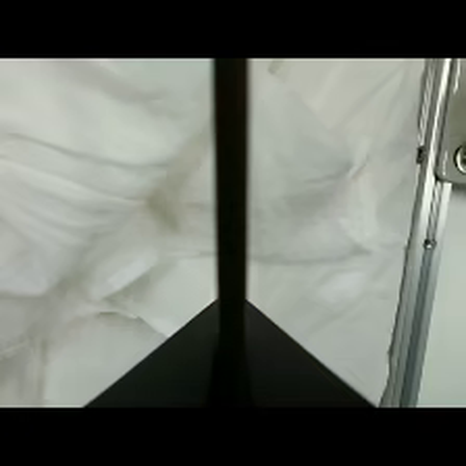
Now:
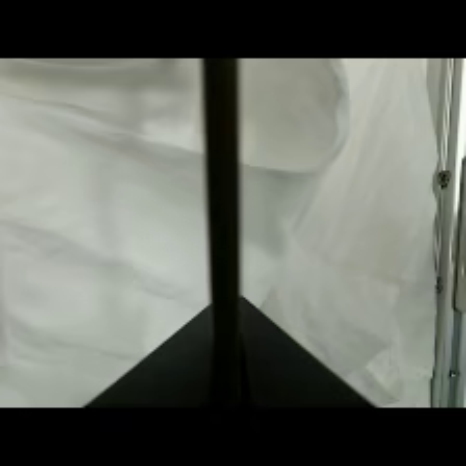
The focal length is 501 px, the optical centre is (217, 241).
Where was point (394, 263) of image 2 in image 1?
[376, 121]
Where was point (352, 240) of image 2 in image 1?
[334, 91]
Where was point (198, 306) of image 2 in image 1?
[168, 136]
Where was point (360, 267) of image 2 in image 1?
[340, 121]
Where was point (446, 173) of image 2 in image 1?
out of view
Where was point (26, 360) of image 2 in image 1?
out of view
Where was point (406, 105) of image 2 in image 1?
out of view
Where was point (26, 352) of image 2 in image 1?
out of view
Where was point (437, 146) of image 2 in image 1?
out of view
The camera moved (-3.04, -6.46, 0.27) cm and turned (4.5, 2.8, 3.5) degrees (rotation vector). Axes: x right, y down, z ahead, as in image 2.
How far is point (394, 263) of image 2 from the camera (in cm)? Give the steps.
In image 1: (376, 121)
Lens distortion: small
Corrected for the turn = (376, 121) rotated by (-4.5, -2.8, -3.5) degrees = (341, 155)
Shift in y = 155 - 263 = -108 px
Pixels from centre = 155 - 241 = -86 px
Depth = (focal length × move down - pixels from centre × move ahead) / shift = (501 × (-6.46) - (-86) × 0.27) / (-108) = (-3236.46 - (-23.22)) / (-108) = -3213.24 / (-108) = 29.8 cm
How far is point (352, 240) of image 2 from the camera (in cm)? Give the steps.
In image 1: (334, 91)
Lens distortion: small
Corrected for the turn = (334, 91) rotated by (-4.5, -2.8, -3.5) degrees = (298, 128)
Shift in y = 128 - 240 = -112 px
Pixels from centre = 128 - 241 = -113 px
Depth = (focal length × move down - pixels from centre × move ahead) / shift = (501 × (-6.46) - (-113) × 0.27) / (-112) = (-3236.46 - (-30.51)) / (-112) = -3205.95 / (-112) = 28.6 cm
